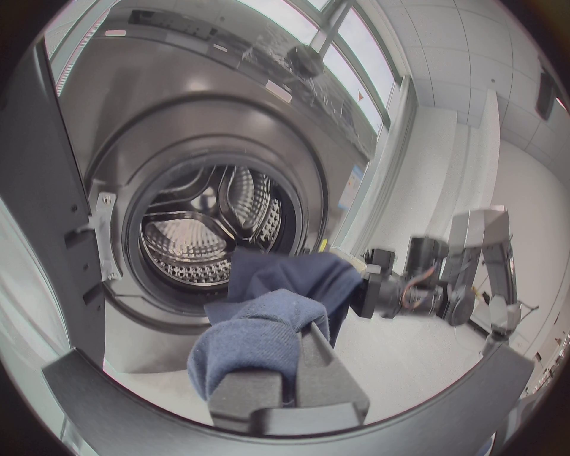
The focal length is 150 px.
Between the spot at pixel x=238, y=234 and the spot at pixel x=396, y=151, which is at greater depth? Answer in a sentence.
Of the pair the spot at pixel x=238, y=234 and the spot at pixel x=396, y=151, the one farther out is the spot at pixel x=396, y=151.
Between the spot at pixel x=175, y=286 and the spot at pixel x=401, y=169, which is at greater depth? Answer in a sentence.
Of the pair the spot at pixel x=175, y=286 and the spot at pixel x=401, y=169, the one farther out is the spot at pixel x=401, y=169.
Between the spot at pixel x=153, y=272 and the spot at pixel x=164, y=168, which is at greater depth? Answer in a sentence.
Of the pair the spot at pixel x=153, y=272 and the spot at pixel x=164, y=168, the one farther out is the spot at pixel x=153, y=272.
